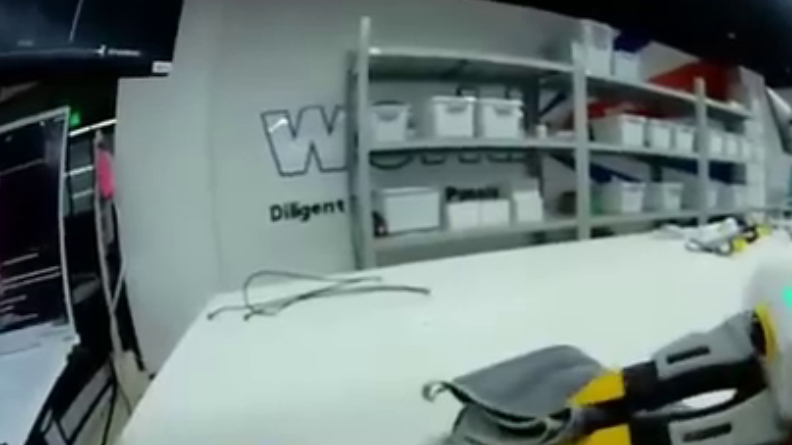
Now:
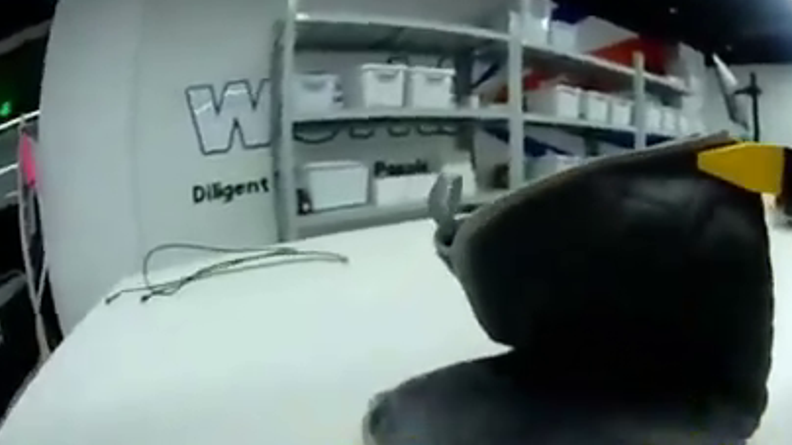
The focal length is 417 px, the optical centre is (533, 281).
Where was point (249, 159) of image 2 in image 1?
[326, 182]
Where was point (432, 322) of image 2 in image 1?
[503, 352]
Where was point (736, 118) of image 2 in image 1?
[790, 150]
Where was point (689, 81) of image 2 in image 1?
[750, 105]
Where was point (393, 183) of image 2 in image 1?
[464, 208]
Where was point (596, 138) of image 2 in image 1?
[661, 164]
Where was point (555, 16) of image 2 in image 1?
[617, 46]
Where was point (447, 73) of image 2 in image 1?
[515, 105]
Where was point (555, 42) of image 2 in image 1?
[618, 71]
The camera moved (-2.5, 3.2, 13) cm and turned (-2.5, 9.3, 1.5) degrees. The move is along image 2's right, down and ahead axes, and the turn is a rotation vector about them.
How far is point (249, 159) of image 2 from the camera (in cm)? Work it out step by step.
Match in image 1: (326, 182)
Lens distortion: too large to triangulate
Estimated depth ≈ 209.4 cm
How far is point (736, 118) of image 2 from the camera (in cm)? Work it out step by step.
Match in image 1: (790, 150)
Lens distortion: too large to triangulate
Estimated depth ≈ 182.8 cm
